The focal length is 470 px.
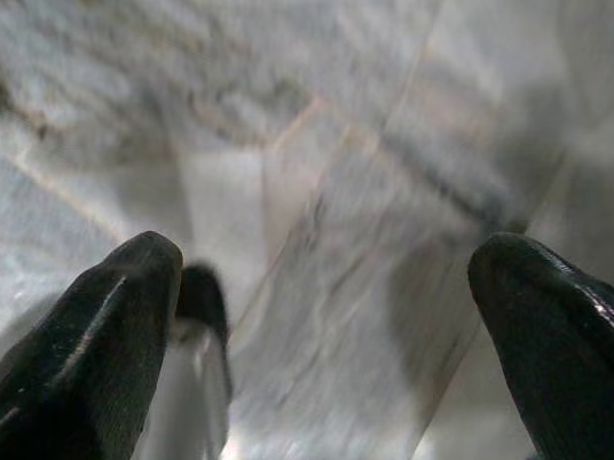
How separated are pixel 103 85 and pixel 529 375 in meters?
0.625

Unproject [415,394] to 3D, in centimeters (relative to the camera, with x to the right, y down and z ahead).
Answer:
(15.1, 23.1, 66.0)

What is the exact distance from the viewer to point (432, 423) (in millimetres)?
664

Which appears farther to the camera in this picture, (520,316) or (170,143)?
(170,143)

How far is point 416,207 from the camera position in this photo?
2.198 feet

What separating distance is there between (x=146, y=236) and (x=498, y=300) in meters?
0.072

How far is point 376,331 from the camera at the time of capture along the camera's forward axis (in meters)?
0.653

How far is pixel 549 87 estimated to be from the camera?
795mm

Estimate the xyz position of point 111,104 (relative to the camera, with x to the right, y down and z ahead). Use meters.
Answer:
(-0.252, -0.161, 0.588)

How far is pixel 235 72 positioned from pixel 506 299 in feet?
1.919

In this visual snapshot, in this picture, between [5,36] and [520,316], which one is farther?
[5,36]

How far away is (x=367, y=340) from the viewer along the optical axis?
2.131 ft

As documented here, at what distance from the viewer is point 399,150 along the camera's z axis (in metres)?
0.664

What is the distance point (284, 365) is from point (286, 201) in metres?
0.222

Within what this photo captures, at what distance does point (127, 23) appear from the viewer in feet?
1.950

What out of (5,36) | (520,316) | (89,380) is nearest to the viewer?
(89,380)

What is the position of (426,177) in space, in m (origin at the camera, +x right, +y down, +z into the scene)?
(0.170, -0.074, 0.675)

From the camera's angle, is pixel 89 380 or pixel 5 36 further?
pixel 5 36

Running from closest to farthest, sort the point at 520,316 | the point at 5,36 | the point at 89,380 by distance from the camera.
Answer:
the point at 89,380 → the point at 520,316 → the point at 5,36

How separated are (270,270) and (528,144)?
0.470m

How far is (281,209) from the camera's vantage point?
627mm

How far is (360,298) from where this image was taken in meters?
0.649

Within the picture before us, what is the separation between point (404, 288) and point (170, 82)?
0.423 metres
